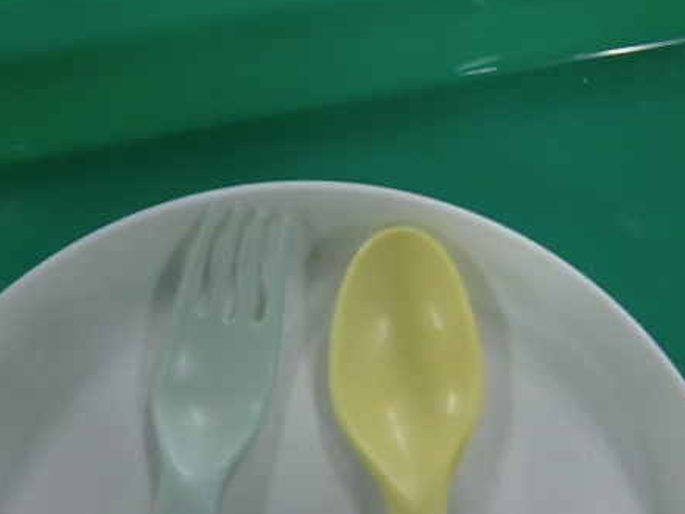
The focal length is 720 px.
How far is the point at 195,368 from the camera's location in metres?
0.158

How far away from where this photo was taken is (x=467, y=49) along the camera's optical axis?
170 millimetres

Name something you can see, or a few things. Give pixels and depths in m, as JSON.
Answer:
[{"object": "white plate", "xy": [606, 461], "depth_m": 0.161}, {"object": "pale grey-green fork", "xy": [209, 369], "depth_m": 0.158}, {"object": "yellow spoon", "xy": [405, 369], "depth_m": 0.155}]

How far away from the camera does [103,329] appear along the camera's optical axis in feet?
0.540

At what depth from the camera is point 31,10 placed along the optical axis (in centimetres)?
15.0

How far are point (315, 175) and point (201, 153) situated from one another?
0.028 m

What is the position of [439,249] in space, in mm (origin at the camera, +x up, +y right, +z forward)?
(2, 21, 157)

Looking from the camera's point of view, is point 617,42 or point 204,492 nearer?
point 204,492

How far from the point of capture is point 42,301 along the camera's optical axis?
15.4 cm

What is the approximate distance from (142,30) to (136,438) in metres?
0.088

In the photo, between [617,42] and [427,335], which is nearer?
[427,335]

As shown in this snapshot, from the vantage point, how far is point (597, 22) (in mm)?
170

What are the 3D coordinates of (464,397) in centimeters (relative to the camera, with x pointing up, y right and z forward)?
(-3.0, 2.6, 15.4)

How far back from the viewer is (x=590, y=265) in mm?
173

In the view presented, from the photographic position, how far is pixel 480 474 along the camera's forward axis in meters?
0.162

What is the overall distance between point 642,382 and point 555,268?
31 millimetres
